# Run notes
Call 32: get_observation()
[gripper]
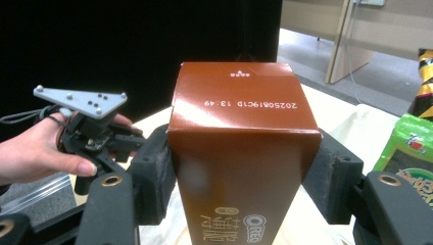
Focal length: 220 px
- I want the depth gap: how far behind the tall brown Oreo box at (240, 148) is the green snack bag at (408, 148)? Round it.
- 19 cm
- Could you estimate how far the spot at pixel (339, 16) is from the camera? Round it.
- 152 cm
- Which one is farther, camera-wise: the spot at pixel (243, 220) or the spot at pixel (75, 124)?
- the spot at pixel (75, 124)
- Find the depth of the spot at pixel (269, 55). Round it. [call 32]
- 149 cm
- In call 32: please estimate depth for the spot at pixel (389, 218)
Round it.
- 5 cm
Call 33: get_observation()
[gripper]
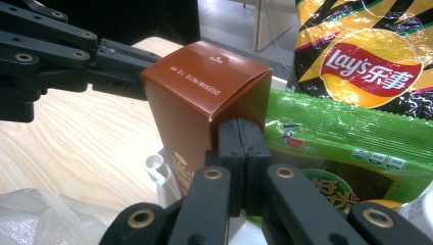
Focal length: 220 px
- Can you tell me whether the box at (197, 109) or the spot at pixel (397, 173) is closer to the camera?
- the box at (197, 109)
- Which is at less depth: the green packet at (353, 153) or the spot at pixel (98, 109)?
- the green packet at (353, 153)
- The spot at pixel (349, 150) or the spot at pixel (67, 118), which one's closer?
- the spot at pixel (349, 150)
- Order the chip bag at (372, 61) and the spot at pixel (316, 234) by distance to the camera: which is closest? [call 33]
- the spot at pixel (316, 234)
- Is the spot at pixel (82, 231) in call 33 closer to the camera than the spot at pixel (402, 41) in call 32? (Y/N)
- Y
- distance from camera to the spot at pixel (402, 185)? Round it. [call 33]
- 14 cm
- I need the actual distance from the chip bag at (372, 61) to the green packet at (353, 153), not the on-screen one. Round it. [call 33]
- 7 cm
